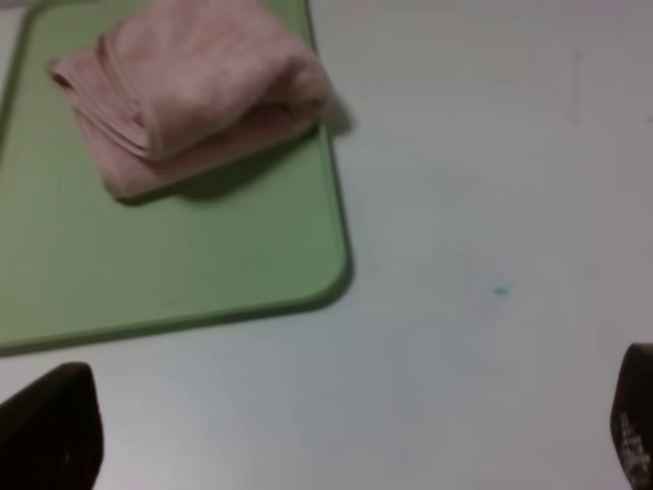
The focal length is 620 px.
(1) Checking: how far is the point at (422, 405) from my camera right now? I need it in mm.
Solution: 364
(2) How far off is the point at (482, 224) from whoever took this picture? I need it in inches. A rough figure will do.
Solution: 17
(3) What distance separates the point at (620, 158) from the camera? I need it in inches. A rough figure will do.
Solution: 18
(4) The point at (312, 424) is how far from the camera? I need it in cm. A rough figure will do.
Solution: 36
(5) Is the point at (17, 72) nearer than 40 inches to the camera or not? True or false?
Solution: true
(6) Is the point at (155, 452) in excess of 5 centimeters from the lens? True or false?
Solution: true
